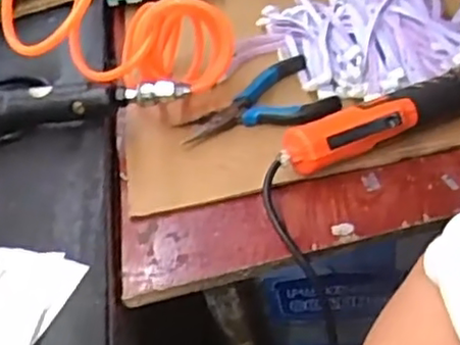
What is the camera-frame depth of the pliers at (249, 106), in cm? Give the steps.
Edges: (188, 144), (335, 95)
Real span across the line of sight: about 14.9 cm
Span in pixels = sqrt((335 - 188)^2 + (144 - 95)^2) = 155 px
Focal length: about 680 px
Depth = focal length * real span / span in pixels = 680 * 14.9 / 155 = 65.4 cm
